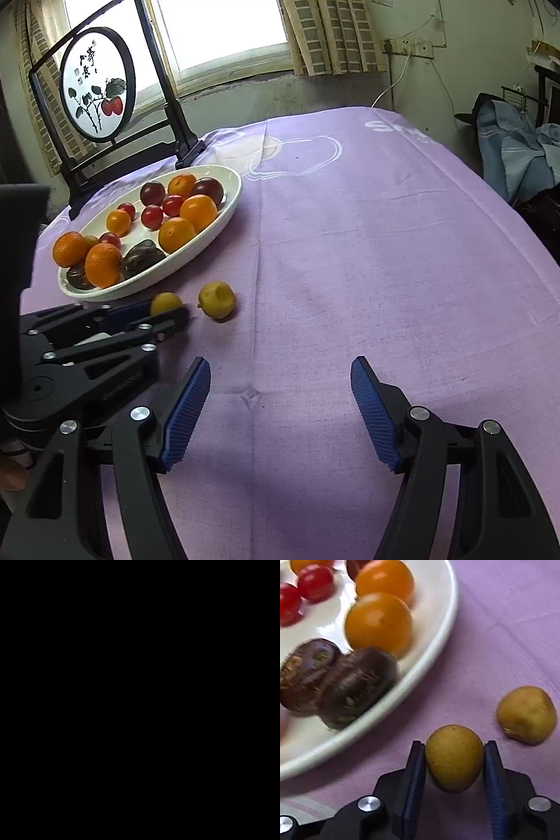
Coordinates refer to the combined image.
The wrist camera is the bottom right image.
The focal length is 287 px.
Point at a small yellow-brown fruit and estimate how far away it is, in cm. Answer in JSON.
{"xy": [455, 763], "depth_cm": 10.9}
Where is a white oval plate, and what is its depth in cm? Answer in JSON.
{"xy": [439, 634], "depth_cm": 13.4}
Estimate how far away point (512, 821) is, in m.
0.072
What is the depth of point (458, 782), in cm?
11.0
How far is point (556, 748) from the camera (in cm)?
13.2
